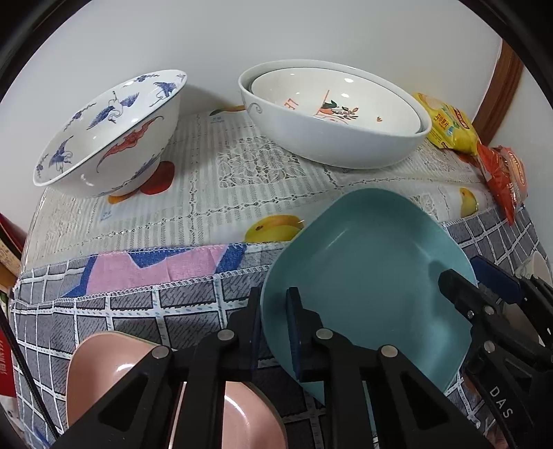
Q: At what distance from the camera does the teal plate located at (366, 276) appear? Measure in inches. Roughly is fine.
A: Roughly 5 inches.
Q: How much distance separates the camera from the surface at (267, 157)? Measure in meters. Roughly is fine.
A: Roughly 0.20 meters.
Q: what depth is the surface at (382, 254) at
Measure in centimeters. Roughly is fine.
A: Roughly 14 centimeters.
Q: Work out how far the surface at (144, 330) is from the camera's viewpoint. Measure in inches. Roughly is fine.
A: Roughly 4 inches.
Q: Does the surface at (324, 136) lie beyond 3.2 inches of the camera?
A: Yes.
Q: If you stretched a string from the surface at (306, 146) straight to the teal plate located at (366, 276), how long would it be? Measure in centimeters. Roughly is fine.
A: Roughly 10 centimeters.
